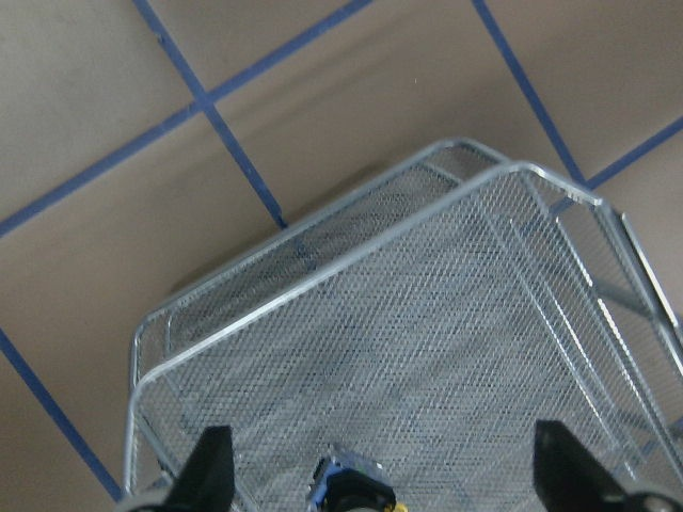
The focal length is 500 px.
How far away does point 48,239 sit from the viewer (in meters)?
0.39

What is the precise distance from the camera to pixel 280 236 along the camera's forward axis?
0.41m

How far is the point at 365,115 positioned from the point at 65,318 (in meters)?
0.29

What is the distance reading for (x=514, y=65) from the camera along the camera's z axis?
16.77 inches

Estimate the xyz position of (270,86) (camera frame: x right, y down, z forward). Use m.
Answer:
(-0.060, -0.138, 0.405)

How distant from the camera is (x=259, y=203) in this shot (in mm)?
410

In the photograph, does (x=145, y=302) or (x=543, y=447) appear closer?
(x=543, y=447)

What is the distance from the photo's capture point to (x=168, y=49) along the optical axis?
39.5 centimetres

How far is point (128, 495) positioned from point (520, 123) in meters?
0.39

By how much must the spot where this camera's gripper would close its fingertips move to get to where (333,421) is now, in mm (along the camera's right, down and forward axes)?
(-20, 82, 257)

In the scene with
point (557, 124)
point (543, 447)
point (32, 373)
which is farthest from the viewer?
point (557, 124)

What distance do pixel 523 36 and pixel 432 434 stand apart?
13.75 inches

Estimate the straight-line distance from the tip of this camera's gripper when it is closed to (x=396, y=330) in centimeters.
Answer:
26.1

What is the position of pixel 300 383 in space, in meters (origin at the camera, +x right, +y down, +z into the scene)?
(-0.036, 0.106, 0.412)

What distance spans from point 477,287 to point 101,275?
12.17 inches

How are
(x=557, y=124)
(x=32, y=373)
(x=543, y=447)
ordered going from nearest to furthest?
(x=543, y=447), (x=32, y=373), (x=557, y=124)

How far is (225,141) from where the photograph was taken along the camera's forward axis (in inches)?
15.92

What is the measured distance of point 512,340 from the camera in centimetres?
42.5

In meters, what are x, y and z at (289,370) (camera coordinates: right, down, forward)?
(-0.045, 0.095, 0.411)

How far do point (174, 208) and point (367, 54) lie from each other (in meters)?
0.20

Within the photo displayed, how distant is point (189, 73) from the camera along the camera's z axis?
15.67 inches

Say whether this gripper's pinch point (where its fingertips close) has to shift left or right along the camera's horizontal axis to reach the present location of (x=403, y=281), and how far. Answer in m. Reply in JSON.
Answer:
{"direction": "right", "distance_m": 0.039}

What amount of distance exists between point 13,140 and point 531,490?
52.1cm

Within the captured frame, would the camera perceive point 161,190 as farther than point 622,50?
No

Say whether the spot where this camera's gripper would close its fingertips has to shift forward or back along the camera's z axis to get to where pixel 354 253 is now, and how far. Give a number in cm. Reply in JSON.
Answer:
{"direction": "forward", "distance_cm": 9.9}

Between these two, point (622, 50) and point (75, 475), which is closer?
point (75, 475)

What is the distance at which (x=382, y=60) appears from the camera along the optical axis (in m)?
0.41
